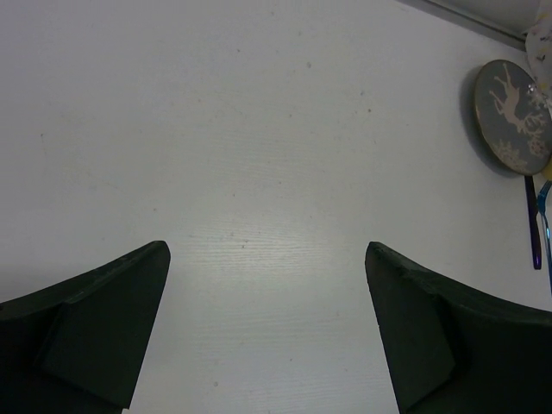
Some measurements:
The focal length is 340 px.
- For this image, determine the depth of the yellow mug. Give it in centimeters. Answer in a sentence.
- I can't find the yellow mug in this picture.
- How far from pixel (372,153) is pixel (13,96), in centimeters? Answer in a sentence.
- The 3D distance between pixel (13,96) and pixel (372,153) comes to 40.5 centimetres.
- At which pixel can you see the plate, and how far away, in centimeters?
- (514,116), 59.9 centimetres
